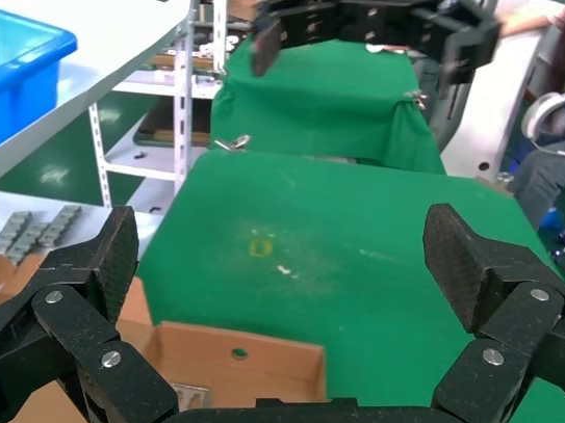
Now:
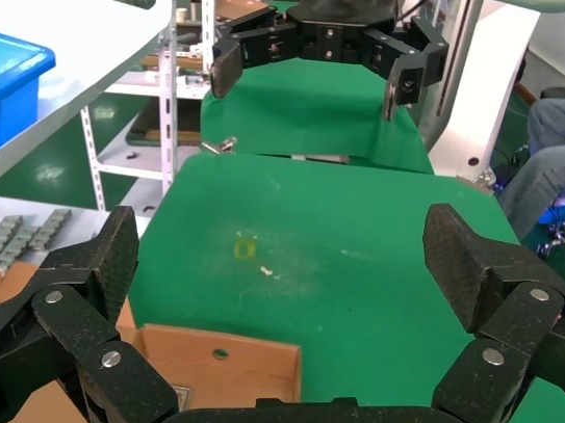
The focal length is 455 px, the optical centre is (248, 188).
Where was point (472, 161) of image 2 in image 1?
[483, 166]
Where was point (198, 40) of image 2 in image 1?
[207, 39]
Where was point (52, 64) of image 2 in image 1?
[74, 48]
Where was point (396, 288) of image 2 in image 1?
[419, 289]
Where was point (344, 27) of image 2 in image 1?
[388, 6]
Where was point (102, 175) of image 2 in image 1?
[109, 174]
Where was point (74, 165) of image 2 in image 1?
[79, 165]
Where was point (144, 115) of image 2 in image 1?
[151, 116]
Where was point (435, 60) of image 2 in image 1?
[489, 39]
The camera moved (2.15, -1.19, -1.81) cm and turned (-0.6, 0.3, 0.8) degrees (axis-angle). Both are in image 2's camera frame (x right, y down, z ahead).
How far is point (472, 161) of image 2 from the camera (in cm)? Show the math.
Match in image 1: (483, 166)
Lens distortion: small
With the camera's turn undone = (483, 166) rotated by (0.6, -0.3, -0.8) degrees = (480, 158)
Shift in x = 480 - 472 = 8 px, too small to triangulate
Estimated depth ≈ 197.8 cm
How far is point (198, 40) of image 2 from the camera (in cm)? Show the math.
Match in image 1: (207, 39)
Lens distortion: small
With the camera's turn undone = (207, 39) rotated by (0.6, -0.3, -0.8) degrees = (202, 34)
Shift in y = 34 - 40 = -6 px, too small to triangulate
Estimated depth ≈ 173.8 cm
